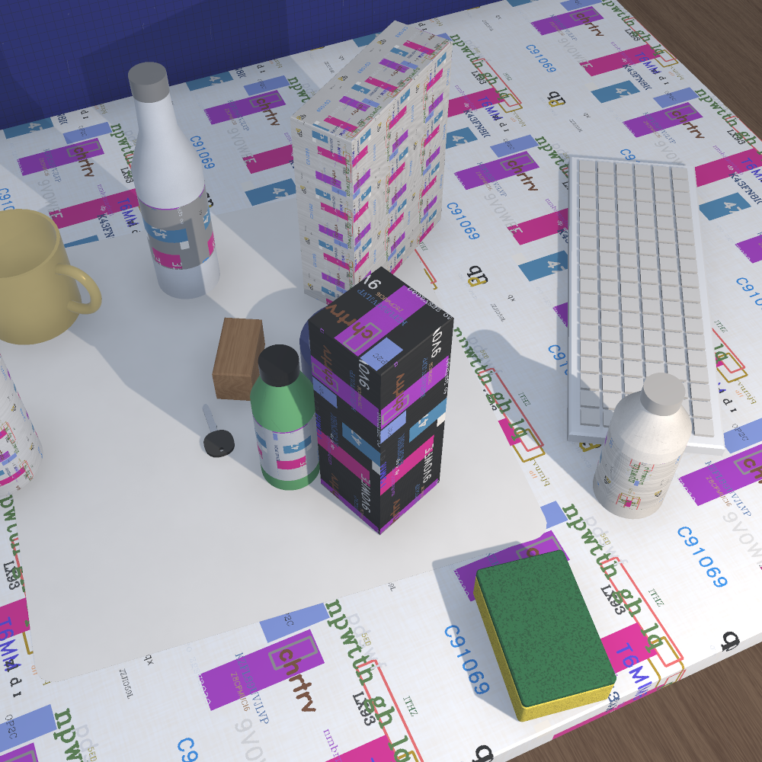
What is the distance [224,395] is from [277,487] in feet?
0.34

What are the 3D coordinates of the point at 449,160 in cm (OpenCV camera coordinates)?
(7.4, -23.5, 110.5)

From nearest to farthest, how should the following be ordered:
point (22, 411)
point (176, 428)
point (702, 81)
point (22, 411) → point (176, 428) → point (702, 81)

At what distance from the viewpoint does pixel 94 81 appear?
1.14 meters

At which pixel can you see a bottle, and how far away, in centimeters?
(285, 420), 77.5 centimeters

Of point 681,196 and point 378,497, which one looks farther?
point 681,196

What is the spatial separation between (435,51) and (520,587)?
17.69 inches

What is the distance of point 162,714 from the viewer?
73.8 cm

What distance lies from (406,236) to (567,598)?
393 mm

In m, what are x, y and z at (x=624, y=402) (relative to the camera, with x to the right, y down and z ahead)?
(0.184, 0.016, 0.781)

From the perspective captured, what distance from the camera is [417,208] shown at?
3.223 feet

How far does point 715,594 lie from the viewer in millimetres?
796

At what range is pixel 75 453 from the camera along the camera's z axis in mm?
874

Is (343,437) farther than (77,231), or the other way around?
(77,231)

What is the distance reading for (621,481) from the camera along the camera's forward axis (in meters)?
0.80

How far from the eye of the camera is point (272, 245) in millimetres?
1026

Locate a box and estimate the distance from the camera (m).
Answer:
[380,395], 0.680 m

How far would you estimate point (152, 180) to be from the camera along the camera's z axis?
34.23 inches

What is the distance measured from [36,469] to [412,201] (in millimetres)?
410
